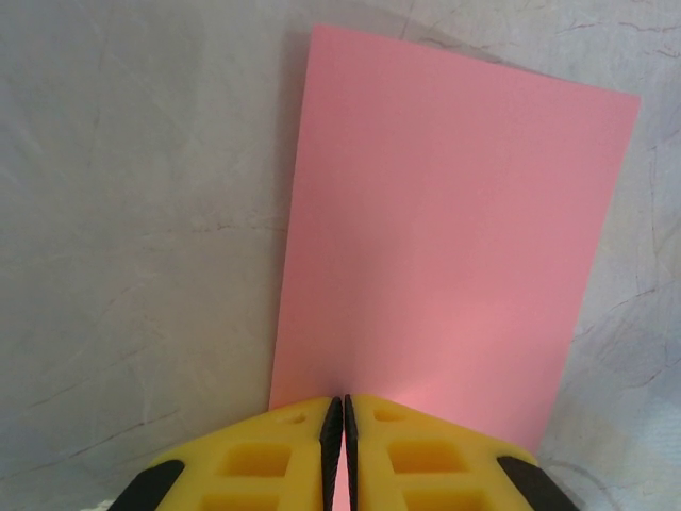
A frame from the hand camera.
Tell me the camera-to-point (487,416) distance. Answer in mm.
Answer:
122 mm
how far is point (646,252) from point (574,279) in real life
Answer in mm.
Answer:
39 mm
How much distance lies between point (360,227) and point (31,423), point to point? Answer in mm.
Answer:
61 mm
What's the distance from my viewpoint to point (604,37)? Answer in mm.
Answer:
93 mm
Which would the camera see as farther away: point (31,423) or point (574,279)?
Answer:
point (574,279)
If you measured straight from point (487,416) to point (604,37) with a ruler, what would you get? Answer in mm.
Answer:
102 mm
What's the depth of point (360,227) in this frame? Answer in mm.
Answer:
78 mm
